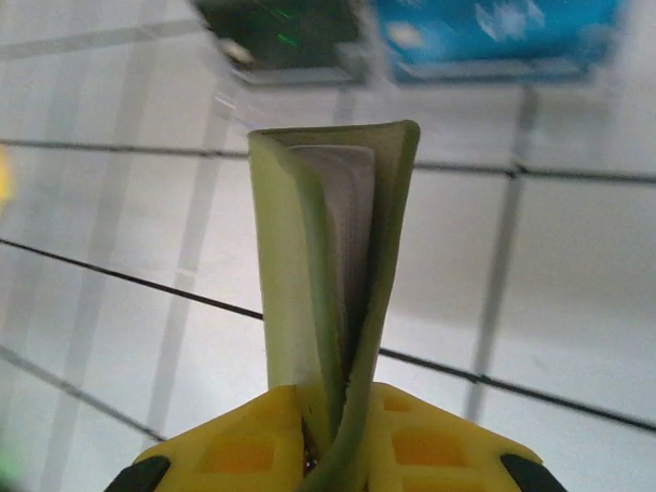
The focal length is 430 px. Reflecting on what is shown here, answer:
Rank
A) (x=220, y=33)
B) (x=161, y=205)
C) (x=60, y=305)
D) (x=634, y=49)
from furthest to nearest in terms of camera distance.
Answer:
(x=60, y=305)
(x=161, y=205)
(x=220, y=33)
(x=634, y=49)

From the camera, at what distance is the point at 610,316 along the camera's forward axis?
18.0 cm

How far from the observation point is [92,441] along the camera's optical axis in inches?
12.47

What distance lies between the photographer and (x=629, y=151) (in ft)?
0.608

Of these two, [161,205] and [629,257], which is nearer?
[629,257]

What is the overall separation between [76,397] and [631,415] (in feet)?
1.202

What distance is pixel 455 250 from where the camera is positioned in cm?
21.3

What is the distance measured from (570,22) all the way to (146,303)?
297 mm

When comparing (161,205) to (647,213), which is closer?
(647,213)

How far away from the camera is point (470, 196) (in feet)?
0.702

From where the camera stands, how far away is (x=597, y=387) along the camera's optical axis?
178mm

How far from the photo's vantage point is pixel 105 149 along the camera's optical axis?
1.194 ft

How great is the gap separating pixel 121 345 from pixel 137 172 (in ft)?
0.445

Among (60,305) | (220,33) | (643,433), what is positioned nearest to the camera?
(643,433)

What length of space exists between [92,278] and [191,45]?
0.202 m

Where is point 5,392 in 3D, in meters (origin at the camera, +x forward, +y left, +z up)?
(0.379, 0.295, -0.134)

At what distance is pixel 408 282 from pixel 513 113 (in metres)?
0.097

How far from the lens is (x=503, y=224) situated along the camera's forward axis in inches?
8.07

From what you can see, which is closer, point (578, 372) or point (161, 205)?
point (578, 372)

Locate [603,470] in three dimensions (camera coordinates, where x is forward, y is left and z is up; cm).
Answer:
(17.3, -11.3, -9.2)

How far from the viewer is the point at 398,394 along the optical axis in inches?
3.32

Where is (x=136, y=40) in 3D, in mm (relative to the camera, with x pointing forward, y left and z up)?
(360, 163, 175)

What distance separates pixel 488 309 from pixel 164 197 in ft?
0.783
